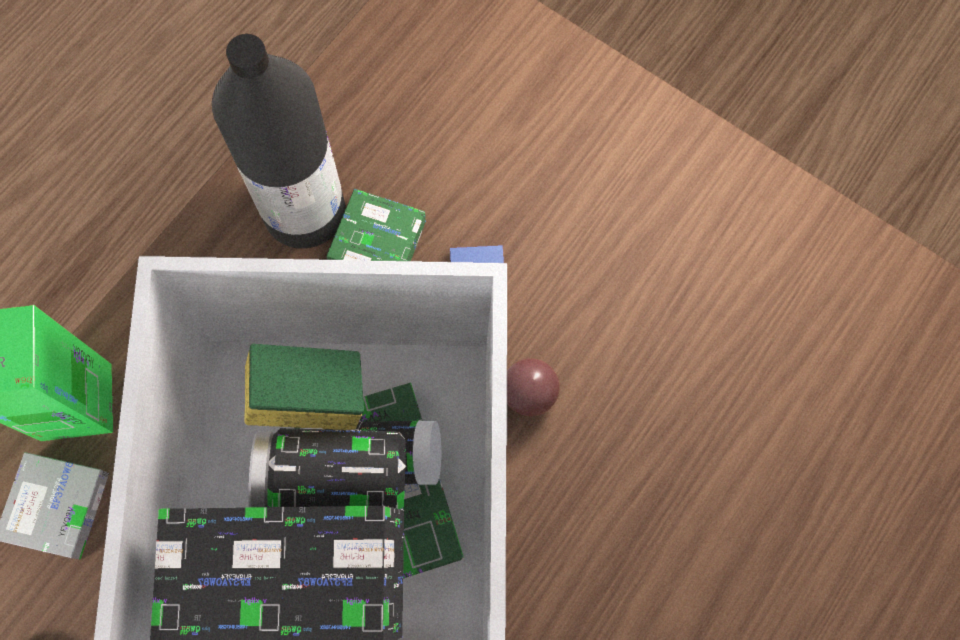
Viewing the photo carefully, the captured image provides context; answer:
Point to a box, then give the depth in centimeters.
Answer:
[52, 505], 95.9 centimeters

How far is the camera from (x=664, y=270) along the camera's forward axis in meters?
1.068

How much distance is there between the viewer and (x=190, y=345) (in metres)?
0.947

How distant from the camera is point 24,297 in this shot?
1811 millimetres

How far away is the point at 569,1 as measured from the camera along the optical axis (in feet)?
6.602

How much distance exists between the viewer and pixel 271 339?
40.22 inches

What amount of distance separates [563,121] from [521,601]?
1.676ft

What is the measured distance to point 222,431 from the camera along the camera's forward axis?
3.298ft

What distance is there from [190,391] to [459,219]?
330 millimetres

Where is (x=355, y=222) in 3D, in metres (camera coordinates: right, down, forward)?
(-0.128, -0.100, 1.044)

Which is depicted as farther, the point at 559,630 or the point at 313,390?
the point at 559,630

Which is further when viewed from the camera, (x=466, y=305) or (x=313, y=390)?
(x=466, y=305)

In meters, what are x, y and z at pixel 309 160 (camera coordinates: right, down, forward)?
(-0.151, -0.141, 0.898)

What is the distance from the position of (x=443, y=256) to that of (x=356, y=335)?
0.133 metres

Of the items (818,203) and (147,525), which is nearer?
(147,525)

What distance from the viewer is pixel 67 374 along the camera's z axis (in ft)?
2.941

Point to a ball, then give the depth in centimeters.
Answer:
(531, 387), 97.0 centimeters

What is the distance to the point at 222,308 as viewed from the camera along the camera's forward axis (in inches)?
36.36

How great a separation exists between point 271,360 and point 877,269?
0.643 metres
